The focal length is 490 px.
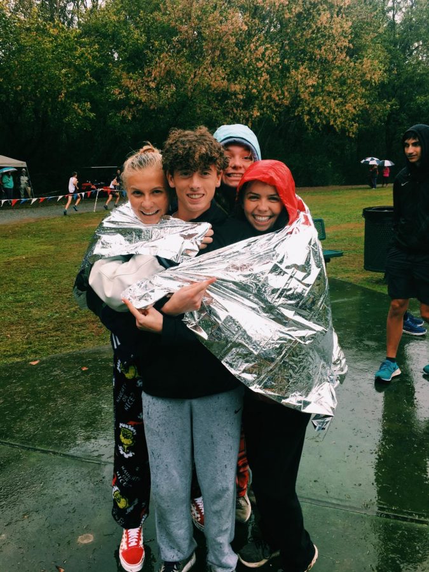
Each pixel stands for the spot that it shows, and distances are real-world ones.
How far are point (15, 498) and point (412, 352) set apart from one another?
327 cm

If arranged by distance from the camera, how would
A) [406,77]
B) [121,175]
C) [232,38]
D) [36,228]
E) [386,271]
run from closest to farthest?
[121,175]
[386,271]
[36,228]
[232,38]
[406,77]

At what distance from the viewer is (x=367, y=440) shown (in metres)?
2.94

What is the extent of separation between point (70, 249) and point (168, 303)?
9.48 meters

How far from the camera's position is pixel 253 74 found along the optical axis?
26.6 meters

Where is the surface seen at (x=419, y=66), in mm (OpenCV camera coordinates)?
(14366, -15367, 34562)

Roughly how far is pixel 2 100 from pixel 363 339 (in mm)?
25974

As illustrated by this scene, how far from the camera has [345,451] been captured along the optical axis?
9.30 ft

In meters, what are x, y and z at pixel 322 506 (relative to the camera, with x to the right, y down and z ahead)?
(0.53, 1.08, 2.41)

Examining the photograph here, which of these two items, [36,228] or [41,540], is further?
[36,228]

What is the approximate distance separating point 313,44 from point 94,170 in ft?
47.2

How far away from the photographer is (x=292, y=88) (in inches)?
1084

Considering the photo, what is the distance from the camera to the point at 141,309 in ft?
5.51

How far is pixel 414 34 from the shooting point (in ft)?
118

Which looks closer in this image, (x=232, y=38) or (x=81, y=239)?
(x=81, y=239)

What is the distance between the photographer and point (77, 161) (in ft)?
95.8

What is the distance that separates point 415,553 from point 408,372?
74.5 inches

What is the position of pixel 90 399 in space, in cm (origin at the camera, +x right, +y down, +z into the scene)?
(-89, 82, 355)

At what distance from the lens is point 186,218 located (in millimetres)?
1898

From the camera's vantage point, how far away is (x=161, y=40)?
2611 cm

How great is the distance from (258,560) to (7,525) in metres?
1.18

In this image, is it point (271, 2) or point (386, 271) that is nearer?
point (386, 271)

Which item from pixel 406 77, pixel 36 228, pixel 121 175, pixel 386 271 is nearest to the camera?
pixel 121 175
